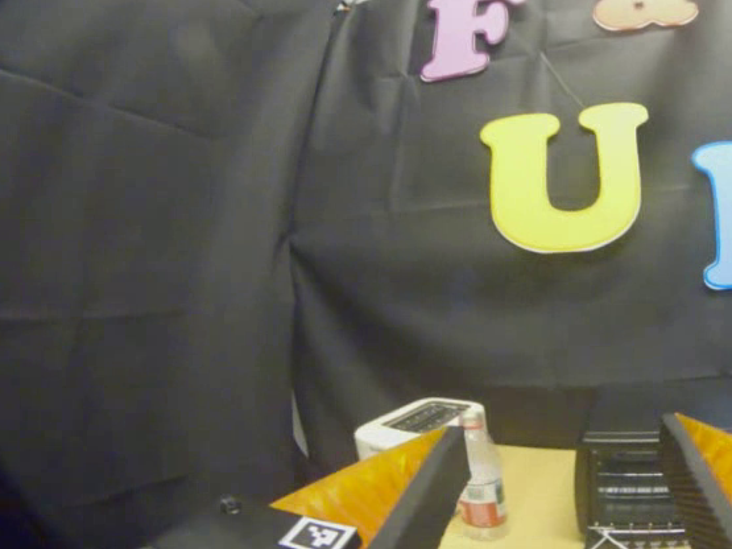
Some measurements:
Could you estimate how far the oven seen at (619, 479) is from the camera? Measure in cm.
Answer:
40.6 cm
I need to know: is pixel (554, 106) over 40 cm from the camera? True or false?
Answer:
true
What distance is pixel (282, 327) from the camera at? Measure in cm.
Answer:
99.9 cm
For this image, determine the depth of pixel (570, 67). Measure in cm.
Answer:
76.1 cm
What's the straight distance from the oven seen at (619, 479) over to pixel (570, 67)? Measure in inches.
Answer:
36.4 in
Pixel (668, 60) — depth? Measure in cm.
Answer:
61.6 cm
